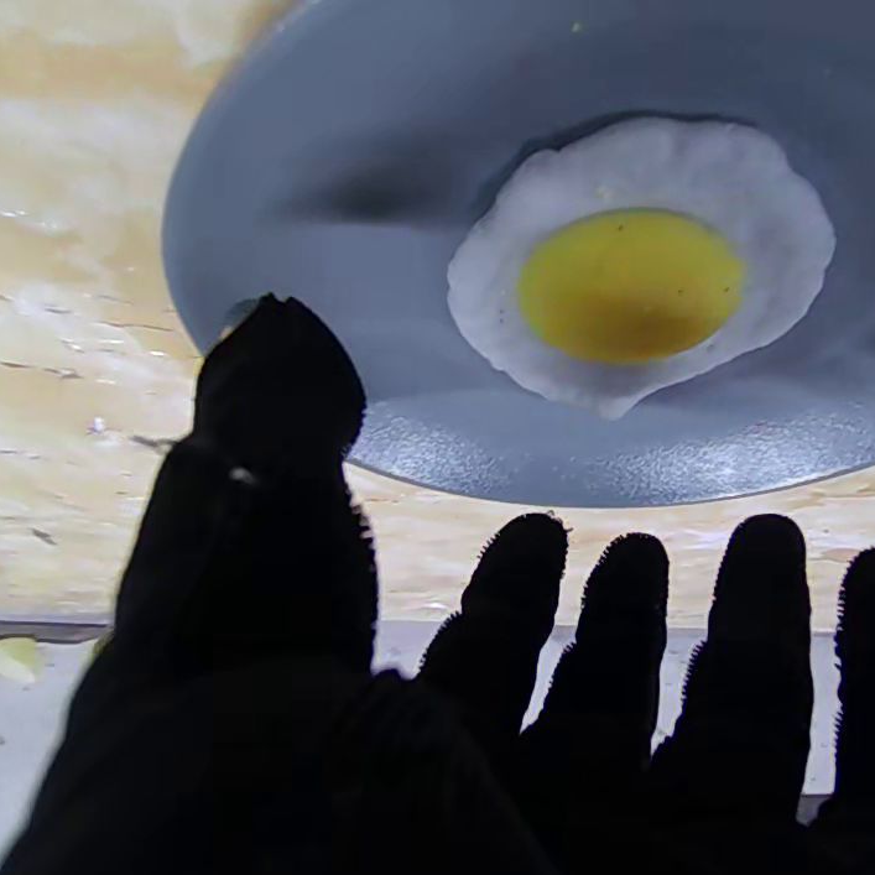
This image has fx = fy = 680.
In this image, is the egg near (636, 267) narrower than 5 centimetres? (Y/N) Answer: N
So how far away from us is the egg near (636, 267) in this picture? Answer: 0.132 metres
